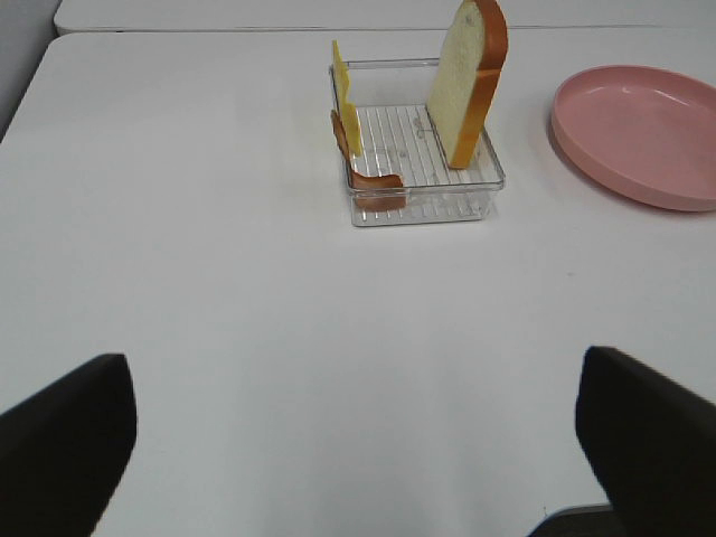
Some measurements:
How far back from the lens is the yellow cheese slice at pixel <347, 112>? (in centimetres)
Maybe 51.1 cm.

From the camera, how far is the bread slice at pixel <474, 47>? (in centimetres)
It's about 46.6 cm away.

